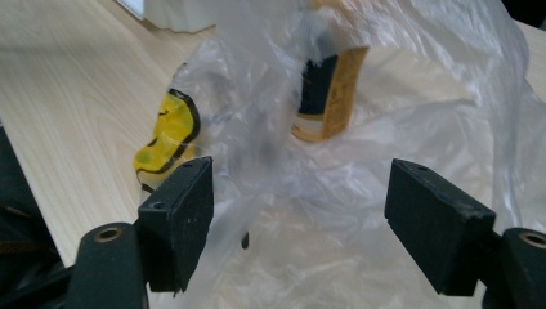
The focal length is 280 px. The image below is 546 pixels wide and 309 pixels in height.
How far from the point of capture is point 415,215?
8.4cm

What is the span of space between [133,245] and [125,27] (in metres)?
0.38

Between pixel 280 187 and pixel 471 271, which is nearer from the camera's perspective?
pixel 471 271

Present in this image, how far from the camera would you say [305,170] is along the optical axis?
0.22 meters

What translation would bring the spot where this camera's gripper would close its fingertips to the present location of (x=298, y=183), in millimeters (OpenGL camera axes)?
(10, -12, -93)

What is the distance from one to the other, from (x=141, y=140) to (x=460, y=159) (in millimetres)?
276

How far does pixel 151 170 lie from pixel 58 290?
0.495ft

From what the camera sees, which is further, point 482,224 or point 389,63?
point 389,63

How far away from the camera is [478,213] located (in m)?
0.07

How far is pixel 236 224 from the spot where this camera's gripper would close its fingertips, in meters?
0.09

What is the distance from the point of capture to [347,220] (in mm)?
178

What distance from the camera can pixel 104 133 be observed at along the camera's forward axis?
0.25 metres

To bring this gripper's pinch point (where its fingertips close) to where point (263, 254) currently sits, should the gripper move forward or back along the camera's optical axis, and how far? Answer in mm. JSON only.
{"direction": "forward", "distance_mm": 67}

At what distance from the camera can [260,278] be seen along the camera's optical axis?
175 mm

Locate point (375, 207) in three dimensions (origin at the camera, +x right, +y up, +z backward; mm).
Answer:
(70, -35, -188)

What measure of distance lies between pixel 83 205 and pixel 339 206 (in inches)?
7.38

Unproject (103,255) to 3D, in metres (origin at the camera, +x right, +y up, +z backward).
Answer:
(-0.035, -0.021, -0.058)

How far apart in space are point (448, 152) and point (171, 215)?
0.25 m

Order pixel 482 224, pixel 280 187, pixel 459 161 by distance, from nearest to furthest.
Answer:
pixel 482 224, pixel 280 187, pixel 459 161

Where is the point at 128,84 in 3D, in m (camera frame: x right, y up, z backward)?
(-0.148, 0.074, -0.287)

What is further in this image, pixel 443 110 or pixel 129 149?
pixel 443 110

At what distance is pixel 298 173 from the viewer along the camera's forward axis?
0.21m

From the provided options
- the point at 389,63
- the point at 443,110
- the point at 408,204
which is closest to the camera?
the point at 408,204

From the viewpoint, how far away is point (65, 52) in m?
0.32

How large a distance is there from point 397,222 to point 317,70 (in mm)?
127

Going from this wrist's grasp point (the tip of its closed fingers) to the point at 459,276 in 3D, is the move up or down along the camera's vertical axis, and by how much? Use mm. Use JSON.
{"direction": "down", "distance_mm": 22}

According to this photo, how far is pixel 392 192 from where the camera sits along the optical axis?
0.10 metres
